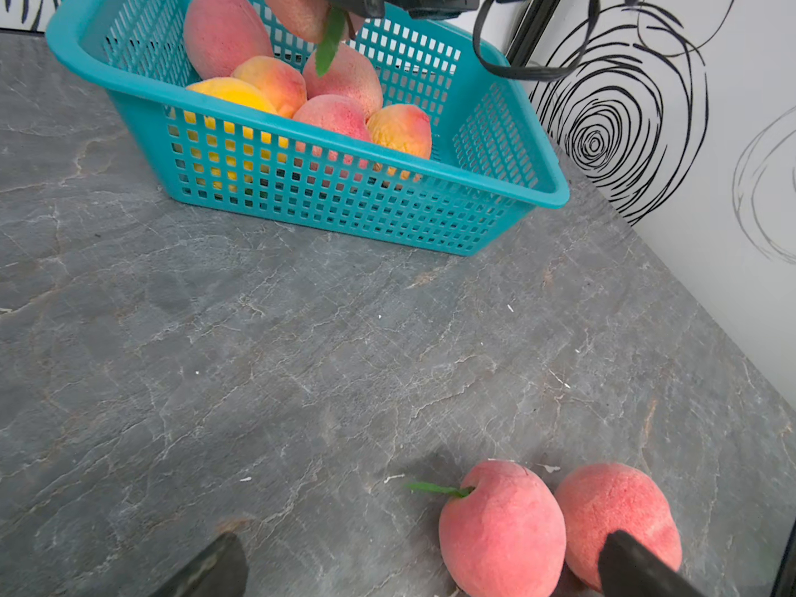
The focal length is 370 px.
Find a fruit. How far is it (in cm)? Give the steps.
Location: (500, 528)
Edge pixels: (439, 522), (565, 546)
Span in pixels = sqrt((565 - 439)^2 + (546 - 522)^2) = 128 px
Real span: about 6.9 cm
Depth = focal length * real span / span in pixels = 370 * 6.9 / 128 = 19.9 cm
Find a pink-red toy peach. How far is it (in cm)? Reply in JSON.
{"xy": [225, 36], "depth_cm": 32.5}
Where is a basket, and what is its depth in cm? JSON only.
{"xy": [233, 159], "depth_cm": 26.3}
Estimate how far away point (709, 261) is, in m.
0.572
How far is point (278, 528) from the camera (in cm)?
21.5
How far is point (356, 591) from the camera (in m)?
0.214
